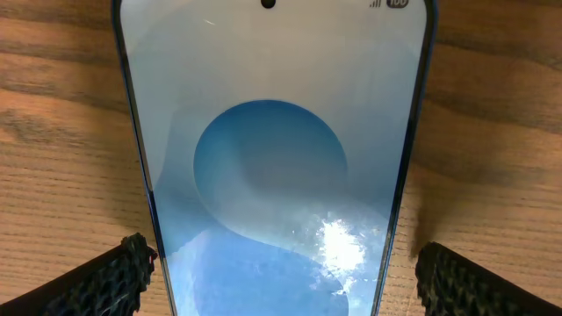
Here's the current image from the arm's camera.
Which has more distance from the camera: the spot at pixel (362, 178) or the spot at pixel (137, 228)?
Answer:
spot at pixel (137, 228)
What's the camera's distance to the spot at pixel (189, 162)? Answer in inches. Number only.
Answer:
3.1
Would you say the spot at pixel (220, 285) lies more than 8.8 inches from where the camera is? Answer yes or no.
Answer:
No.
